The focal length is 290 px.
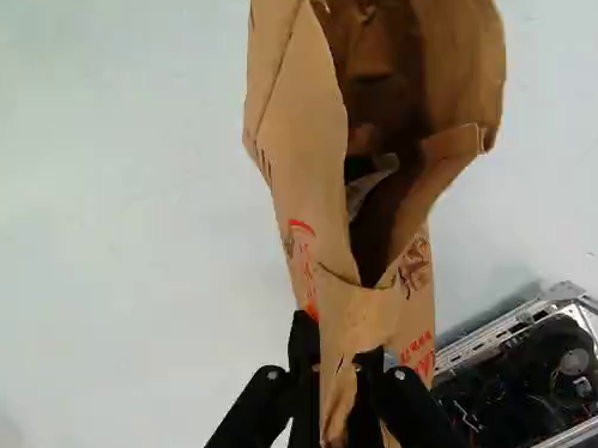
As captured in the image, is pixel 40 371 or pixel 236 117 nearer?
pixel 236 117

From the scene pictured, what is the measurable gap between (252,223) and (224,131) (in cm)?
18.2

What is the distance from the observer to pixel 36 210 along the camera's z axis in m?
0.679

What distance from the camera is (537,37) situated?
18.72 inches

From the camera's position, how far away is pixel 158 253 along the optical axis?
65.7 cm

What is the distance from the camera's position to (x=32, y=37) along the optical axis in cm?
60.8

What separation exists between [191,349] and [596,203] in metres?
0.942

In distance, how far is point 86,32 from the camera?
0.592 m

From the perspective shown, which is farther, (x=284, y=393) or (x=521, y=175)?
(x=521, y=175)

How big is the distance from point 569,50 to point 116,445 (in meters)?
1.391

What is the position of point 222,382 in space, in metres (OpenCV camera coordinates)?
(-0.191, 0.397, 0.700)

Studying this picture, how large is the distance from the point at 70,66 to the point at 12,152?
0.224 m

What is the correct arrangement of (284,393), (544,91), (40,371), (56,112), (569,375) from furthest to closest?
(40,371)
(56,112)
(544,91)
(569,375)
(284,393)

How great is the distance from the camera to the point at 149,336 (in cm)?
70.3

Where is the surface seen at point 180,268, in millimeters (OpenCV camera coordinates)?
(-258, 102, 657)

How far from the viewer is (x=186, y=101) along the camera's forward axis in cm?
58.8

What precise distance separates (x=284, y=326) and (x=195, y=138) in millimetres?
433

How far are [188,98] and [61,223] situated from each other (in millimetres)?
394

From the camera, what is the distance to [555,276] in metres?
0.540

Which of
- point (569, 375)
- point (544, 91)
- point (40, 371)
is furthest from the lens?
point (40, 371)

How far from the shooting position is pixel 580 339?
43.3cm

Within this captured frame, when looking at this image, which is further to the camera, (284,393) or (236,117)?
(236,117)

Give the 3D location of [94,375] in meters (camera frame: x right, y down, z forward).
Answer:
(-0.521, 0.388, 0.749)
